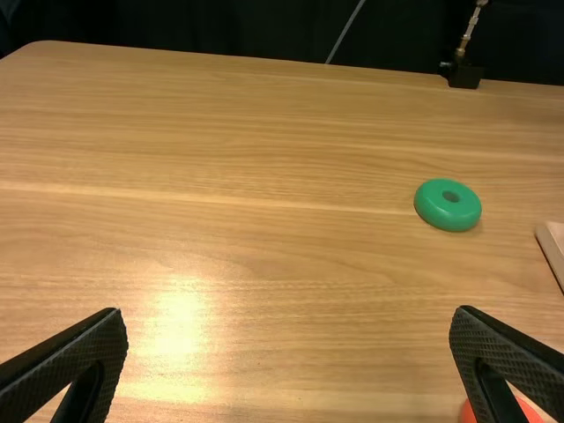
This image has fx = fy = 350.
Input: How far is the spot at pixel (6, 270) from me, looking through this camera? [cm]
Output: Roughly 23.9 centimeters from the viewpoint.
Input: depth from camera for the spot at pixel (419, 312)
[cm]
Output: That's 24.1 centimeters.
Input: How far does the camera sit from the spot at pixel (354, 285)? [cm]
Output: Approximately 25.3 centimeters.
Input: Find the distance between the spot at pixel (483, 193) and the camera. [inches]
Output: It's 13.7 inches away.
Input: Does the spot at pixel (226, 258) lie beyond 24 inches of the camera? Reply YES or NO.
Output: NO
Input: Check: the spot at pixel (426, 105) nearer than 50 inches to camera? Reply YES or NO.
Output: YES
